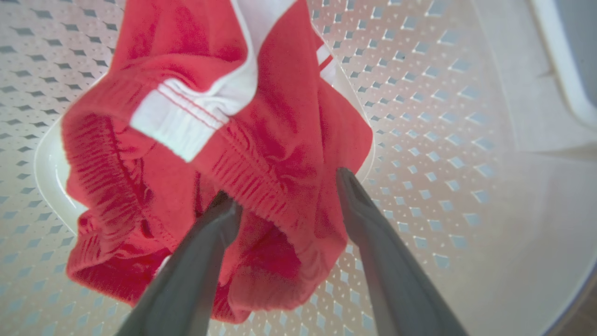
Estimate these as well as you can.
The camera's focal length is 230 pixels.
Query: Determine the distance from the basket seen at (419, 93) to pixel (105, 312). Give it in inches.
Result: 10.4 inches
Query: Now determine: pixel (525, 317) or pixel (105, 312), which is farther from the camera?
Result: pixel (105, 312)
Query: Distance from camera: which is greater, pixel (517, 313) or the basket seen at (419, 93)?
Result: the basket seen at (419, 93)
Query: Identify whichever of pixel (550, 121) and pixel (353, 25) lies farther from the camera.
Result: pixel (353, 25)
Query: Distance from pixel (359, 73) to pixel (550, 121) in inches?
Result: 4.8 inches
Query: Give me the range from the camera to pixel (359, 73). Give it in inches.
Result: 7.2 inches
